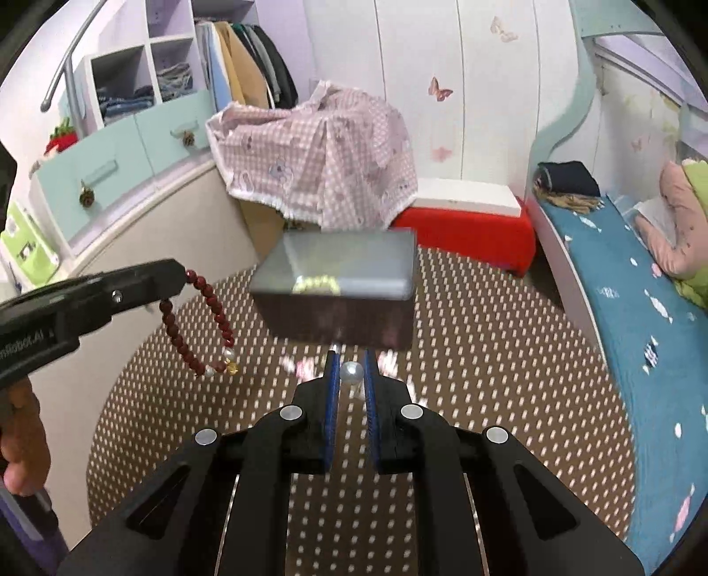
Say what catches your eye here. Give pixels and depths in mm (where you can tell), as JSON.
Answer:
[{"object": "pearl earring", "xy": [352, 371]}, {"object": "tabletop", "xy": [487, 346], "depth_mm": 228}, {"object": "red bead bracelet", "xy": [199, 328]}]

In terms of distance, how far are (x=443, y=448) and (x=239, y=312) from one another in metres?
0.295

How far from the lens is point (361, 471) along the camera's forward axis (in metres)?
0.168

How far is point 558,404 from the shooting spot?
169 mm

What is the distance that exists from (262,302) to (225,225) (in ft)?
2.750

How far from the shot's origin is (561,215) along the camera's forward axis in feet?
2.937

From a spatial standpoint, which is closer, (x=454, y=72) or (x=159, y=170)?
(x=159, y=170)

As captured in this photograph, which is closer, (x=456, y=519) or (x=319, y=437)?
(x=456, y=519)

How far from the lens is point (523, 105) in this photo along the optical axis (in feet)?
2.974

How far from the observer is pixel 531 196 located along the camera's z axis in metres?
1.122

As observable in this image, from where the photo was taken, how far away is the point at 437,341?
24.2 cm

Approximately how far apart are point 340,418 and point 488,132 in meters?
1.476

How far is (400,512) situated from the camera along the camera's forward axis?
14.0 centimetres

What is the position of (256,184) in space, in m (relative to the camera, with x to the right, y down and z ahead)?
(-0.310, -0.375, 0.836)

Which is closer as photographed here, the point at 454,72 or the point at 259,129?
the point at 259,129

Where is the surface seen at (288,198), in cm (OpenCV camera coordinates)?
(-18.2, -29.0, 77.6)

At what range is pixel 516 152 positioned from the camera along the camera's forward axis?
1101 millimetres

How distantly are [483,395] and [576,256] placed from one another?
2.936ft
